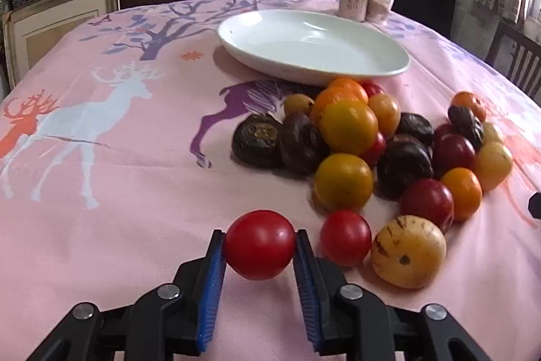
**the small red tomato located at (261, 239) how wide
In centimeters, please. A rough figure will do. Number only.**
3

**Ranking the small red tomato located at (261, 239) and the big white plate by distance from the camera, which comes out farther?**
big white plate

